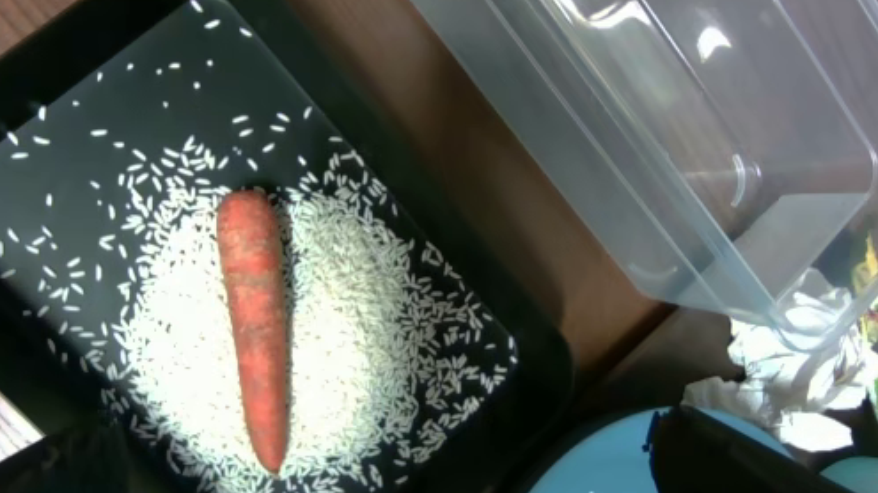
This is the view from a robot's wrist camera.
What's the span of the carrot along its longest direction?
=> Approx. 12.8 cm.
